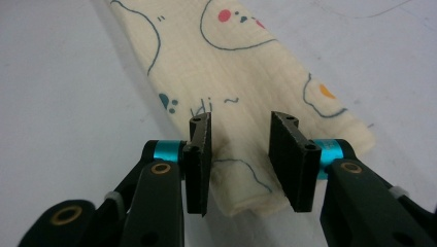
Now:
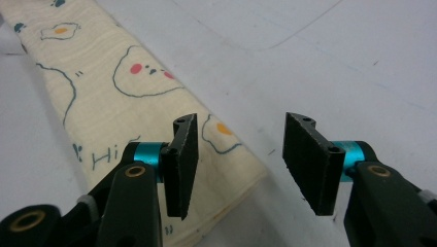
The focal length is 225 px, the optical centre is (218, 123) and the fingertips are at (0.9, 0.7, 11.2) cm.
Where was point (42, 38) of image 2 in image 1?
out of view
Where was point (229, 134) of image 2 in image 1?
[333, 98]
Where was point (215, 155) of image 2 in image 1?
[319, 118]
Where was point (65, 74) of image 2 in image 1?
[147, 18]
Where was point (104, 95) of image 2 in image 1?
[192, 45]
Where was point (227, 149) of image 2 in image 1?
[333, 113]
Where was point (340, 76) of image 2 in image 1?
out of view
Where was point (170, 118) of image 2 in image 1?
[267, 76]
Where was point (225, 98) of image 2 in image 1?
[316, 62]
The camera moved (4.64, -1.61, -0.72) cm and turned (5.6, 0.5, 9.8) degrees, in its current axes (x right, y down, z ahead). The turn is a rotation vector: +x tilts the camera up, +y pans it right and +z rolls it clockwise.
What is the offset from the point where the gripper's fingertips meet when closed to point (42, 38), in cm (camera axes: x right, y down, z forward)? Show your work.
Same point in image 1: out of view, so can't triangulate
Estimated depth ~ 19.2 cm
Right of the camera ~ -15.2 cm
Down from the camera ~ -7.3 cm
From the fingertips = (right, down, depth) - fingertips = (-15.2, -7.3, 19.2) - (0.9, 0.7, 11.2) = (-16.1, -8.0, 8.0) cm
If I closed now, would that point be between the fingertips? no
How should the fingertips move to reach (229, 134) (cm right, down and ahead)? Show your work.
Same point in image 1: (333, 98)
Lens distortion: small
With the camera's turn undone = (333, 98) rotated by (-5.6, -0.5, -9.8) degrees = (325, 101)
Disparity in x = 325 - 229 = 96 px
Pixels from centre = 325 - 218 = 107 px
Depth = (focal length * move right - pixels from centre * move ahead) / disparity = (225 * 4.64 - 107 * (-0.72)) / 96 = (1044 - (-77.04)) / 96 = 1121.04 / 96 = 11.7 cm
Right of the camera = (x - centre x) * depth / focal length = (229 - 218) * 11.7 / 225 = 0.6 cm
Down from the camera = (y - centre y) * depth / focal length = (134 - 123) * 11.7 / 225 = 0.6 cm
From the fingertips = (right, down, depth) - fingertips = (0.6, 0.6, 11.7) - (0.9, 0.7, 11.2) = (-0.3, -0.1, 0.5) cm
If I closed now, would that point be between the fingertips? yes
